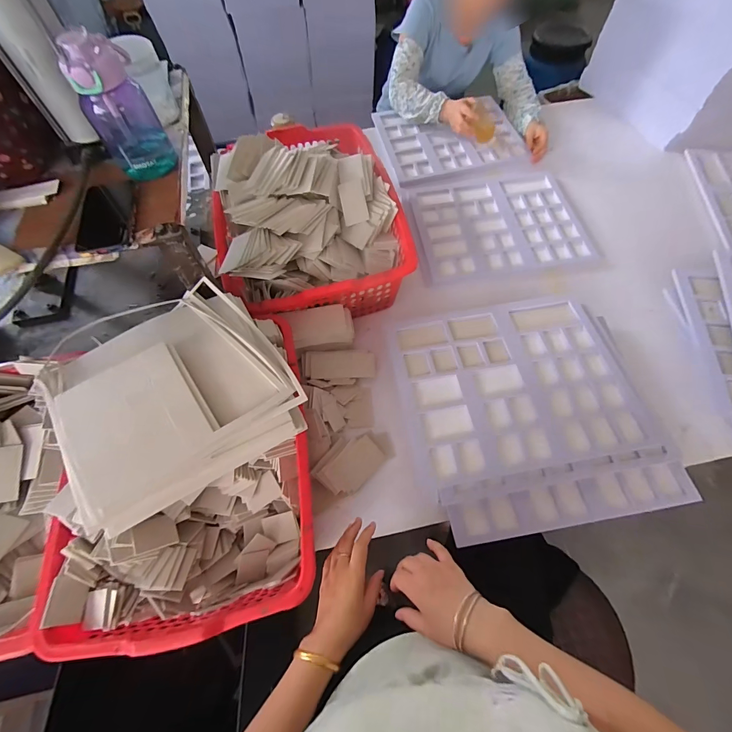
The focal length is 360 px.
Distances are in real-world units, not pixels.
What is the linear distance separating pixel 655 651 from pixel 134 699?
4.732 ft

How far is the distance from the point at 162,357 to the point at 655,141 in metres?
1.51

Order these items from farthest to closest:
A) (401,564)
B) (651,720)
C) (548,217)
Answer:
(548,217) > (401,564) > (651,720)

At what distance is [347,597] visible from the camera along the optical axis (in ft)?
1.51

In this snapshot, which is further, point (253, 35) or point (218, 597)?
point (253, 35)

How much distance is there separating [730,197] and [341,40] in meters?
1.78

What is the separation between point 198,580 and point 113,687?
34.5 centimetres

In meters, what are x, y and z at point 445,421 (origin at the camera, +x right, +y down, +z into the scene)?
(0.147, 0.102, 0.659)

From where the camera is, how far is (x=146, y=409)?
47.5 centimetres

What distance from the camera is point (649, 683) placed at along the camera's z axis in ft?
3.55

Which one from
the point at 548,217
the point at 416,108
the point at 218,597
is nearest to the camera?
the point at 218,597

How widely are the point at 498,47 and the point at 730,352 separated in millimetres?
1141

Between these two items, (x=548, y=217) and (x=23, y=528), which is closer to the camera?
(x=23, y=528)

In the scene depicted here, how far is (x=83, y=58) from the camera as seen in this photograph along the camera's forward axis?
437mm

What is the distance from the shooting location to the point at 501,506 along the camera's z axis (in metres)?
0.61

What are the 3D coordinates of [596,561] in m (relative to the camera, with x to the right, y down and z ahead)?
(0.793, 0.673, 1.228)

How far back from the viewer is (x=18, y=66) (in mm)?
483

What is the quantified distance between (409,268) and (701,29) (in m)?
1.09

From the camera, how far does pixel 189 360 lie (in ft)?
1.68

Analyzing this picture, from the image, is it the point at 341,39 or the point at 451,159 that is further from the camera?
the point at 341,39

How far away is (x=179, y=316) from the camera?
575 mm

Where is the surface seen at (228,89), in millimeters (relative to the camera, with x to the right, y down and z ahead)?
(-725, -1461, 1883)

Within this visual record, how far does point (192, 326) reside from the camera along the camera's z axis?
1.816ft
